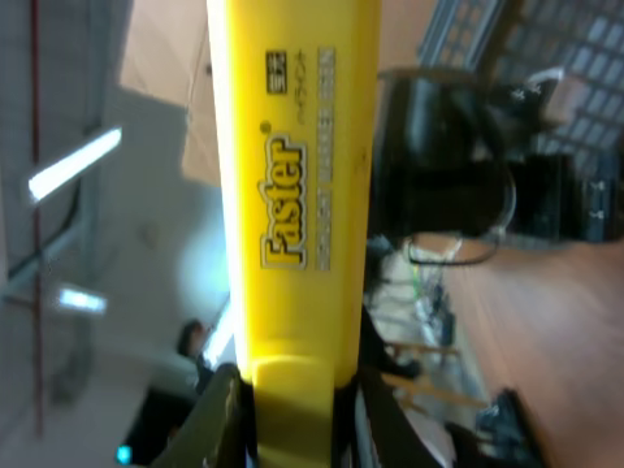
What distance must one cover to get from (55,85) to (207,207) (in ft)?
5.588

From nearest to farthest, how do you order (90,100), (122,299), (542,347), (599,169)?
(599,169), (542,347), (90,100), (122,299)

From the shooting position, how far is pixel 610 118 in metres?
0.554

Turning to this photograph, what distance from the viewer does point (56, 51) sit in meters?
3.442

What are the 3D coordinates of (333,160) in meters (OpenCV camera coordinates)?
(0.003, -0.012, 0.066)

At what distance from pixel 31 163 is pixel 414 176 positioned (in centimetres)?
423.2

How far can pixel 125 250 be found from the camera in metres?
4.496

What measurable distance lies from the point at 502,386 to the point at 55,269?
188.49 inches

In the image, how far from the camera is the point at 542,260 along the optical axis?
2.334ft

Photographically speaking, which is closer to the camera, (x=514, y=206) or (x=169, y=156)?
(x=514, y=206)

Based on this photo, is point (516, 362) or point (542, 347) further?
point (516, 362)

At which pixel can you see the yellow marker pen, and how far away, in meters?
(289, 195), 0.068 meters

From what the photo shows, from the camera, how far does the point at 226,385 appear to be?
80 mm

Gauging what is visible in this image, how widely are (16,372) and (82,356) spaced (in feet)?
2.975

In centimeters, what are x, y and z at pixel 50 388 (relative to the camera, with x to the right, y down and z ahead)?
(-281.5, 165.6, 445.7)

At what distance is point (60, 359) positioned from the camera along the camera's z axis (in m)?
4.559

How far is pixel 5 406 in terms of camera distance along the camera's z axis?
3.824 meters

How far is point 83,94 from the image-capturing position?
3615mm
